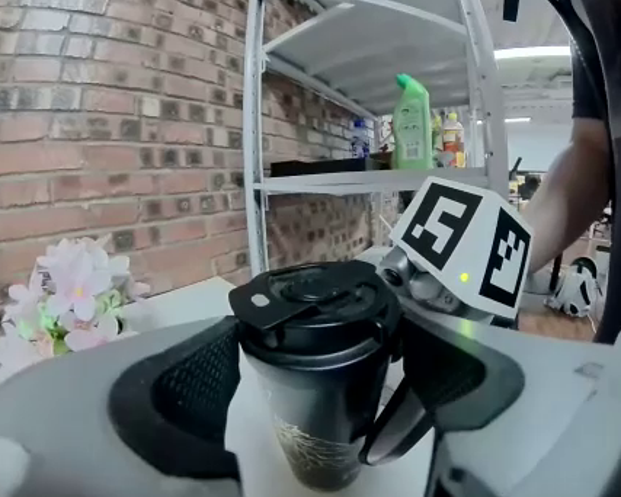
depth to the spot at <220, 19>	16.6 inches.
measured depth of the spot at <149, 220>	17.8 inches.
range to the spot at <245, 394>	10.2 inches.
spatial distance the spot at <407, 21> to the spot at <149, 220>	31.9 inches.
the spot at <407, 21> depth (from camera)	13.2 inches.
the spot at <217, 358> camera range	3.7 inches.
farther object (the spot at <211, 134> | the spot at <268, 380>)	The spot at <211, 134>.
